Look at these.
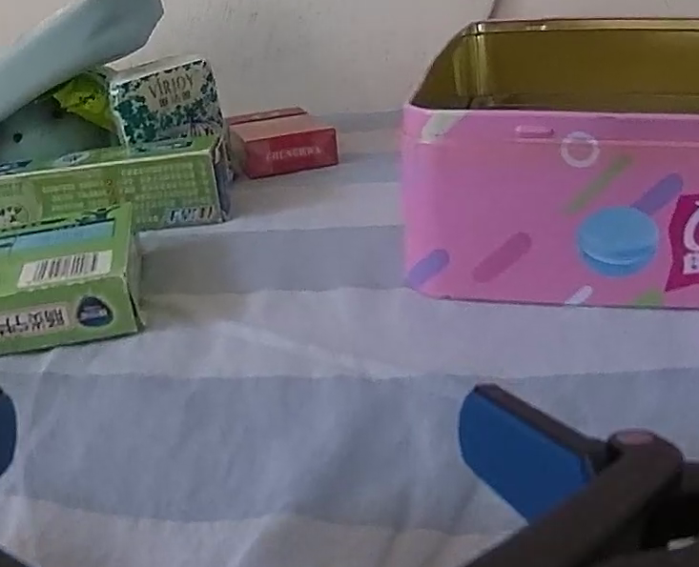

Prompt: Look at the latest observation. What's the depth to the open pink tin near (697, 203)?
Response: approximately 22 cm

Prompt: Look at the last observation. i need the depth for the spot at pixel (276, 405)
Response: approximately 21 cm

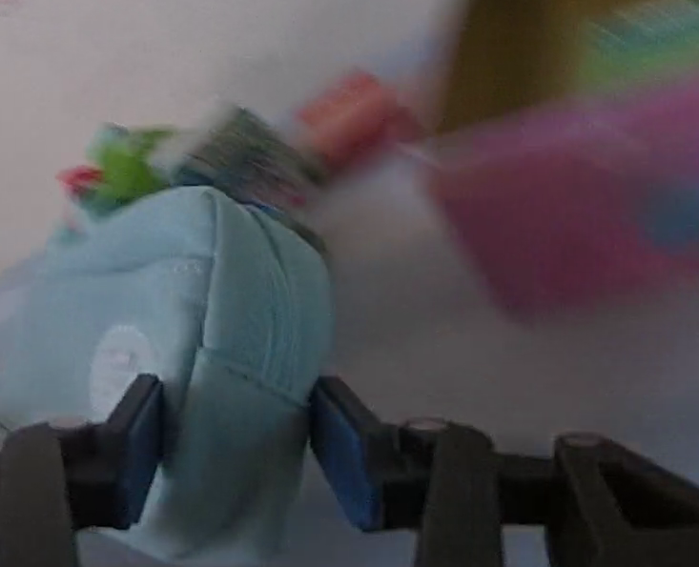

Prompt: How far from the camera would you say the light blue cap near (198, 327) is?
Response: approximately 12 cm

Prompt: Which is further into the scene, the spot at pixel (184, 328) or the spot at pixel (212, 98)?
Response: the spot at pixel (212, 98)

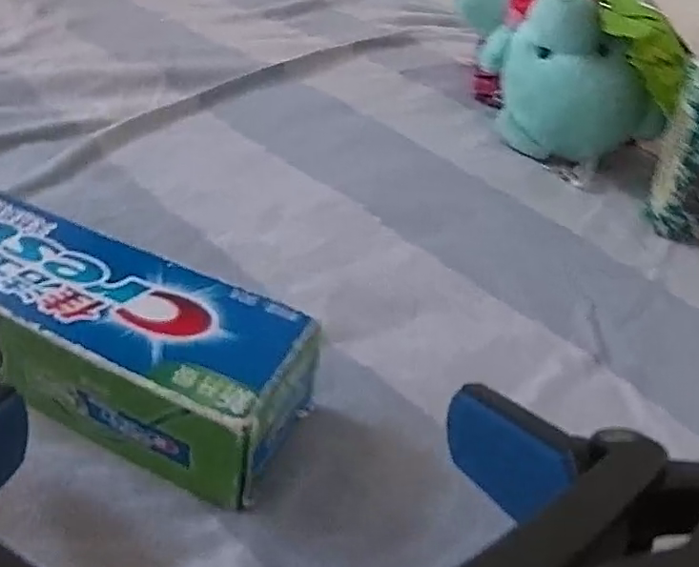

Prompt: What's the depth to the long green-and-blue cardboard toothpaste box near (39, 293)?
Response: approximately 16 cm

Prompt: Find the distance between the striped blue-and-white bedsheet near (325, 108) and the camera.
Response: approximately 33 cm

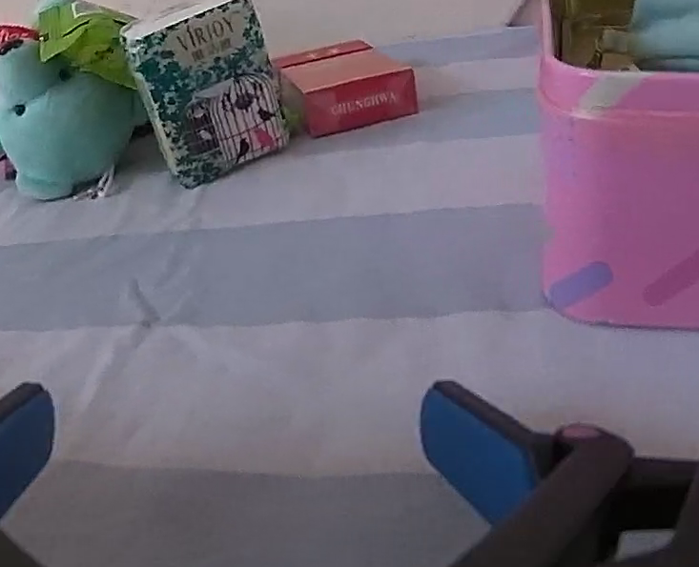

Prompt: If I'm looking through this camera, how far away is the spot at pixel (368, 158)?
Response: approximately 30 cm

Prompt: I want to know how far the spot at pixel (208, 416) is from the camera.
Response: approximately 19 cm

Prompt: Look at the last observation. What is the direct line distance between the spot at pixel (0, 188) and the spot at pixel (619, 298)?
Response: approximately 32 cm

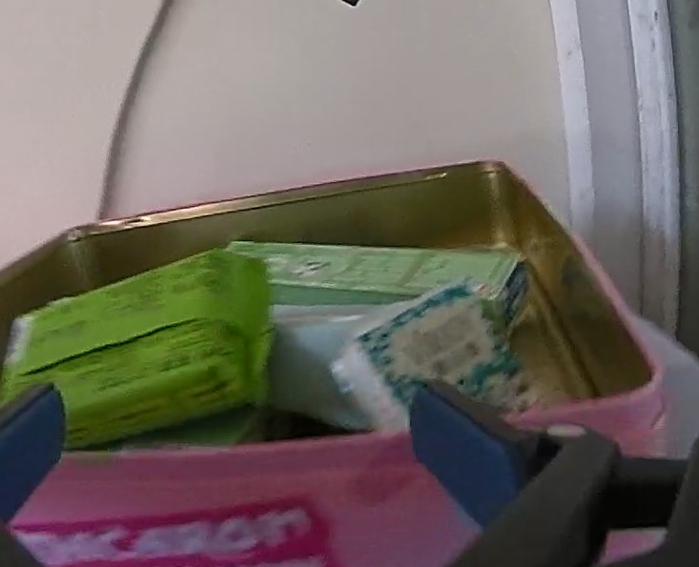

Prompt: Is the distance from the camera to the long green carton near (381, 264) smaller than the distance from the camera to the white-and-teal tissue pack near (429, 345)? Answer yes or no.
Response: no

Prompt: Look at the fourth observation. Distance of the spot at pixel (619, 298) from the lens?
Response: approximately 18 cm

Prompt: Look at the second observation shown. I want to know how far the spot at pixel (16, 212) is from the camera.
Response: approximately 55 cm

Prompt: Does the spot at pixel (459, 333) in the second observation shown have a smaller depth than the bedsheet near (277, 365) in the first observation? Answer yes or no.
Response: yes

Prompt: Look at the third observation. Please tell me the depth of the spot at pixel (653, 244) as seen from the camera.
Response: approximately 28 cm

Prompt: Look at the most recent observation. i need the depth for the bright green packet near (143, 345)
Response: approximately 25 cm

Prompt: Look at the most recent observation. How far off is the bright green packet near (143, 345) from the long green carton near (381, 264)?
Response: approximately 17 cm

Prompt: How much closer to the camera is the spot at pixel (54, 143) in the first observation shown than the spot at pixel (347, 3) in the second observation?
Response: 8 cm

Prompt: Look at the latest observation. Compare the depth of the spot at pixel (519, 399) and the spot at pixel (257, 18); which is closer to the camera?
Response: the spot at pixel (519, 399)

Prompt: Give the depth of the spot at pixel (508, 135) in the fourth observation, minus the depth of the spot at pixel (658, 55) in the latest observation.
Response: -15 cm

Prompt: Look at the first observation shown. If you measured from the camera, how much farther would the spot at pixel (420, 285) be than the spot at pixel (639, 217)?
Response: approximately 4 cm

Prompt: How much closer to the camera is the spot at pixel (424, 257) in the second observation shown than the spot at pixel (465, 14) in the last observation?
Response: 27 cm

